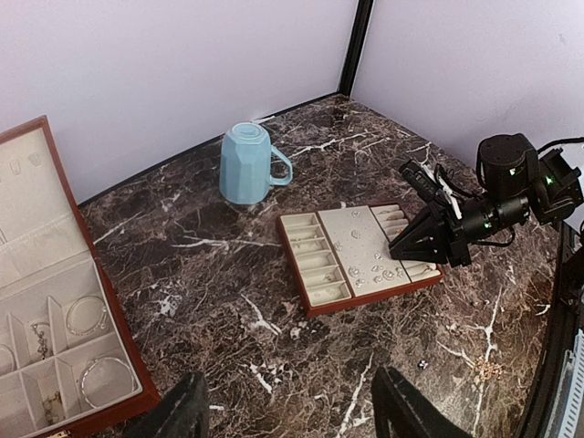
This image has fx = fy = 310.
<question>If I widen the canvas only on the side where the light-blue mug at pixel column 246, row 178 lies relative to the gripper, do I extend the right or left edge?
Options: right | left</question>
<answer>left</answer>
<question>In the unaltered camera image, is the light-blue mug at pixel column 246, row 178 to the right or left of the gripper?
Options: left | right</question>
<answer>left</answer>
